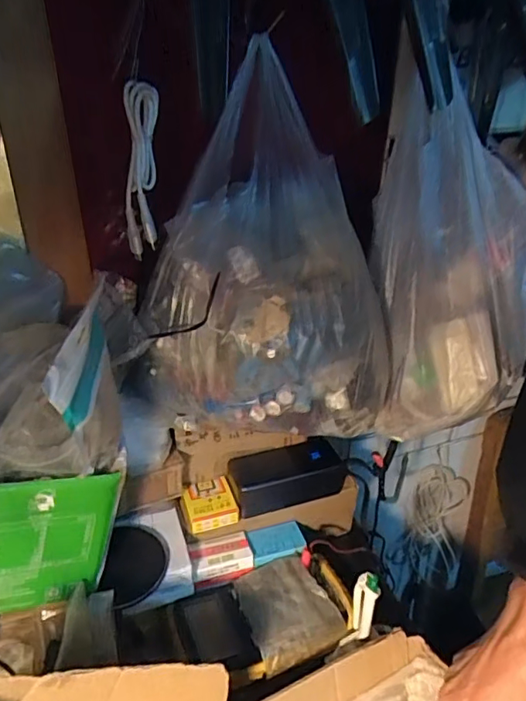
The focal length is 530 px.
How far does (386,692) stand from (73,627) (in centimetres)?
28.4

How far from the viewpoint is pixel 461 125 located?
49.6cm

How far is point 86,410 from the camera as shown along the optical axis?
14.69 inches

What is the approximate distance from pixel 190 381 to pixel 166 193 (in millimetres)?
186

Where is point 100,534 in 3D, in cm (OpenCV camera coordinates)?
(-14.1, 15.9, 45.9)

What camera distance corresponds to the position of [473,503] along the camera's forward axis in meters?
0.970

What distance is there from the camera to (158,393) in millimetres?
533

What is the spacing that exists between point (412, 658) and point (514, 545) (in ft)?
0.618

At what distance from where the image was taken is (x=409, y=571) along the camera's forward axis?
3.422ft

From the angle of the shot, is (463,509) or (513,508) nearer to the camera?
(513,508)

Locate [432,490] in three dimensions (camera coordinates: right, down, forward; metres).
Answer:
(0.296, 0.245, 0.925)

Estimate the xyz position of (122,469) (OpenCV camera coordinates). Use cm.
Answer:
(-11.7, 9.9, 44.3)

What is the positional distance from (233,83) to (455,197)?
236 mm

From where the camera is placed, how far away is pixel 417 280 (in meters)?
0.519

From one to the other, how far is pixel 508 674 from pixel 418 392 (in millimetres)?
260

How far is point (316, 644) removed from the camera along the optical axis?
523 mm

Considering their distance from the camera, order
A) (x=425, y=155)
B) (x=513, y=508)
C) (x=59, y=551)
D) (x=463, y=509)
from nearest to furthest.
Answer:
1. (x=513, y=508)
2. (x=59, y=551)
3. (x=425, y=155)
4. (x=463, y=509)

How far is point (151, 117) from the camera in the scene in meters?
0.445

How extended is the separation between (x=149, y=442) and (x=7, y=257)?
0.230m

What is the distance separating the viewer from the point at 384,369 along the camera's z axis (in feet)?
1.667

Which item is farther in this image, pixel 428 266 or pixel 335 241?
pixel 428 266

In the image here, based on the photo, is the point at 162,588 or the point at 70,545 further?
the point at 162,588

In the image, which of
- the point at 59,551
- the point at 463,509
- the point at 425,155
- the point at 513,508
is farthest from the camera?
the point at 463,509
